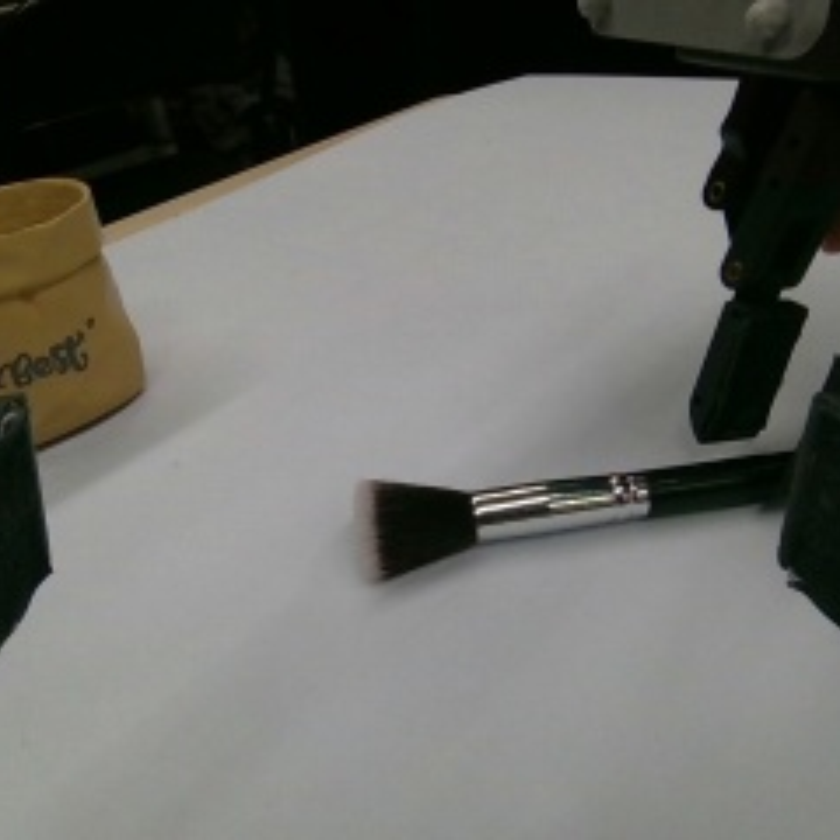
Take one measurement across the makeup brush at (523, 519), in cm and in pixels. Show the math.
Actual size ≈ 10.0 cm
Edge pixels: (373, 530), (736, 505)
Apparent size = √((736 − 373)² + (530 − 505)²) = 364 px
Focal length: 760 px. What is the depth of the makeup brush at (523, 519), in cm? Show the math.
Distance = focal length × actual size / apparent size = 760 × 10.0 / 364 = 20.9 cm
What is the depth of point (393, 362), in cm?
29.6
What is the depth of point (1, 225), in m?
0.293
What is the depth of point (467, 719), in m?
0.165
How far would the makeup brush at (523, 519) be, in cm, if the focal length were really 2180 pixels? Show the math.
Distance = focal length × actual size / apparent size = 2180 × 10.0 / 364 = 59.9 cm
